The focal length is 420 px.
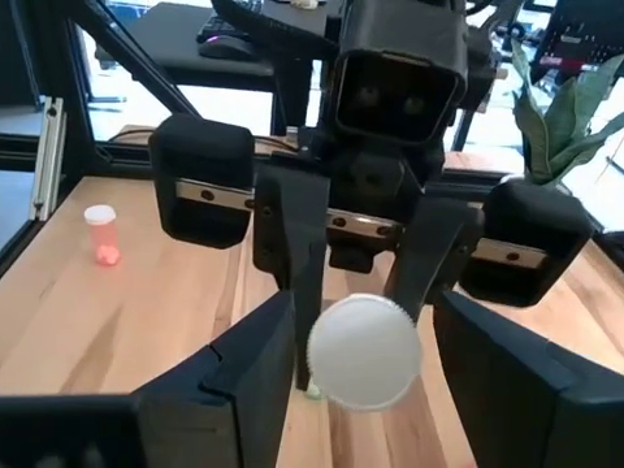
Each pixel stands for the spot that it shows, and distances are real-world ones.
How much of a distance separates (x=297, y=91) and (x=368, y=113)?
788mm

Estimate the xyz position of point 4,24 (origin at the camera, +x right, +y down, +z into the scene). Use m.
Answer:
(-1.551, -1.061, 2.185)

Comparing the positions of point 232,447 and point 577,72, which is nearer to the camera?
point 232,447

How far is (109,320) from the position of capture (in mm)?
396

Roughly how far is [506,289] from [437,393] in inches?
8.20

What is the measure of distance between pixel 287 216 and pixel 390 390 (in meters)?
0.084

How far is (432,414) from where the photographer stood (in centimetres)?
34.5

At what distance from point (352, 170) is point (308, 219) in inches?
1.45

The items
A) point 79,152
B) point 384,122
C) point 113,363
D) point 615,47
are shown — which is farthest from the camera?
point 615,47

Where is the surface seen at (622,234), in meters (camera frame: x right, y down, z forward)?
(0.433, 0.001, 0.561)

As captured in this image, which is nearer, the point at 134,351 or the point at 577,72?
the point at 134,351

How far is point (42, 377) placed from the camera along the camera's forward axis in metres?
0.342

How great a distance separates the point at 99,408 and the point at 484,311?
0.248 feet

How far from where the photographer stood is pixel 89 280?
0.434 metres

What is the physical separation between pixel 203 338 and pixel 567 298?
415 millimetres

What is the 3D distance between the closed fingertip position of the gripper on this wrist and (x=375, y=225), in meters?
0.082

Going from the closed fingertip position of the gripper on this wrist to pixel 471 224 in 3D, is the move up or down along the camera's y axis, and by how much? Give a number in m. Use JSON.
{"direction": "up", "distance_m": 0.023}

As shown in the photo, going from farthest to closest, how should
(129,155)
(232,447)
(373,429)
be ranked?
(129,155), (373,429), (232,447)

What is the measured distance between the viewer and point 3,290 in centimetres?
41.2

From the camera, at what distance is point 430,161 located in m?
0.194

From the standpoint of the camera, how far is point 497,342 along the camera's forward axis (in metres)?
0.073

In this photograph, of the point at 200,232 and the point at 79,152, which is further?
the point at 79,152

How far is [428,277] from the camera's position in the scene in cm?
15.8

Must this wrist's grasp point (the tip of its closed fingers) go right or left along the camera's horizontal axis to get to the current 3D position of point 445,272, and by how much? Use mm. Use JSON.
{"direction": "right", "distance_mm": 38}

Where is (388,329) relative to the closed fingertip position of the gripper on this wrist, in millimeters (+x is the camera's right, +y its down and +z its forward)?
(2, 3, -12)

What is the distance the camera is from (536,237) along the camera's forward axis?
0.591 ft

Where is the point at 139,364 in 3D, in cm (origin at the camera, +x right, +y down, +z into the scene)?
(-14.5, 11.0, 36.0)
